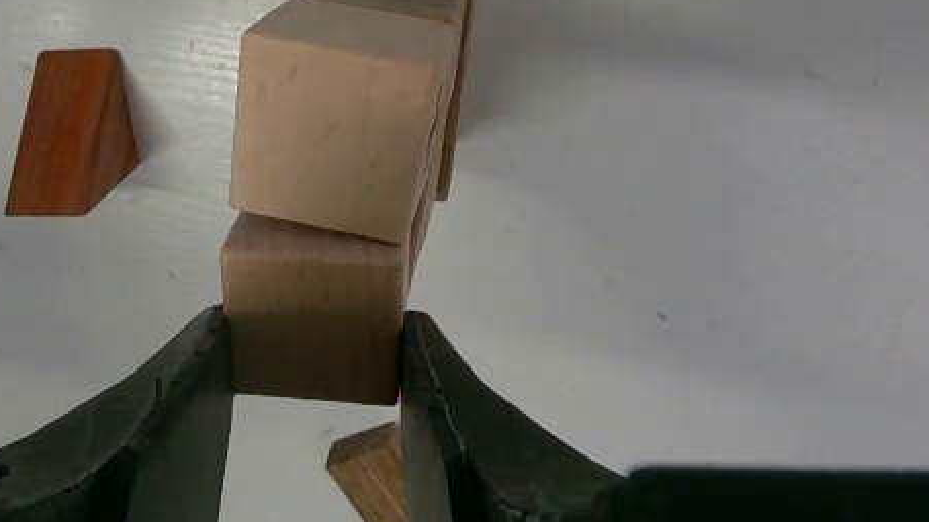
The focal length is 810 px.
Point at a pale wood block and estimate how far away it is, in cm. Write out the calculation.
Location: (350, 68)
Edges: (241, 75), (444, 111)
Span in pixels = √((444 − 241)² + (111 − 75)²) = 206 px
Actual span ≈ 3.1 cm
Depth = focal length × actual span / span in pixels = 810 × 3.1 / 206 = 12.2 cm
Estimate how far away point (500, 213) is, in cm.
26.8
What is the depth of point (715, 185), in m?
0.250
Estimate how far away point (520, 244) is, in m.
0.272
